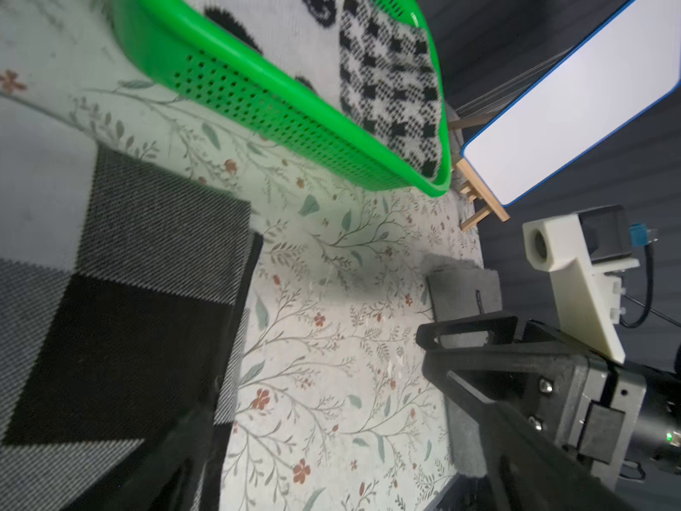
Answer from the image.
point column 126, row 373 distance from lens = 16 centimeters
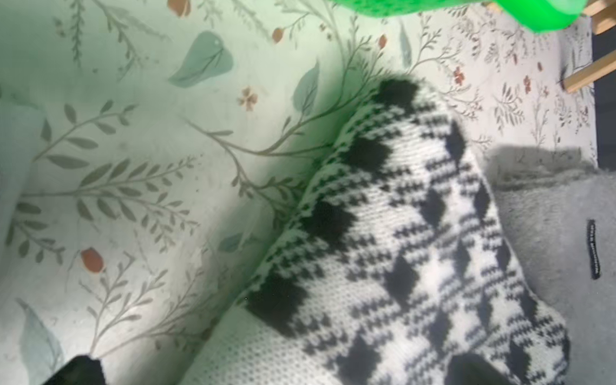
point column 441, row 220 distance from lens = 19 centimeters
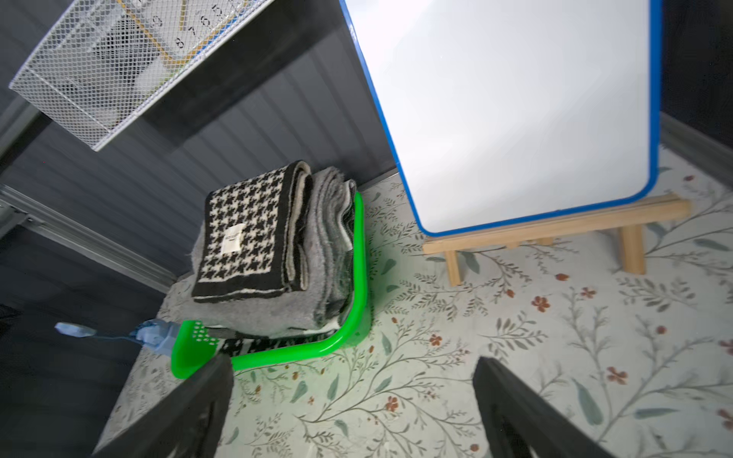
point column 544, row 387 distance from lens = 26 centimeters
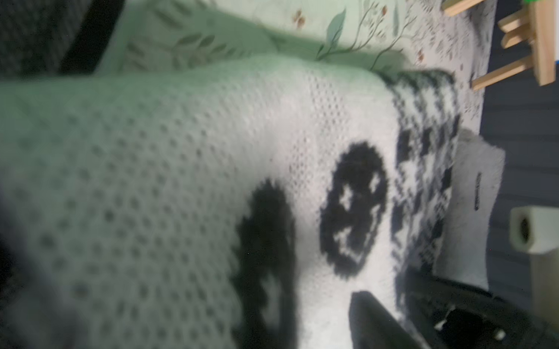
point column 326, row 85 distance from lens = 10 centimeters
